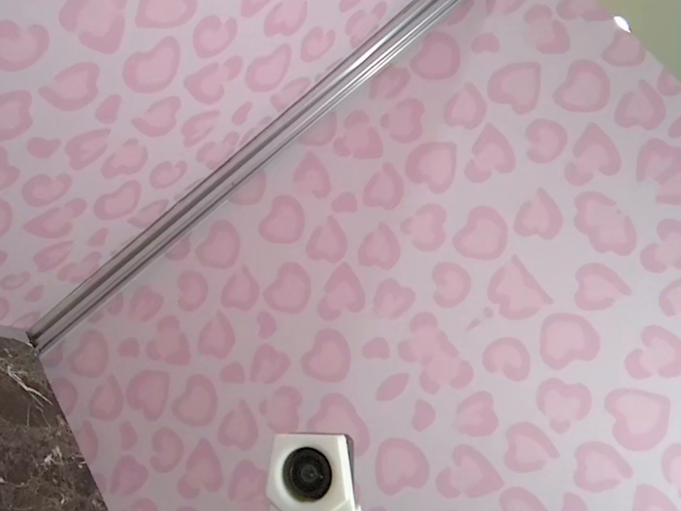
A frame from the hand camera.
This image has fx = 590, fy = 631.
measured depth of the spot at (326, 83)	89 centimeters
depth reading for the spot at (80, 502)	72 centimeters
the spot at (141, 352) z-depth	89 centimeters
the spot at (250, 212) depth estimate	90 centimeters
range to the spot at (93, 151)	70 centimeters
spatial distance the spot at (93, 151) to the spot at (328, 236)	34 centimeters
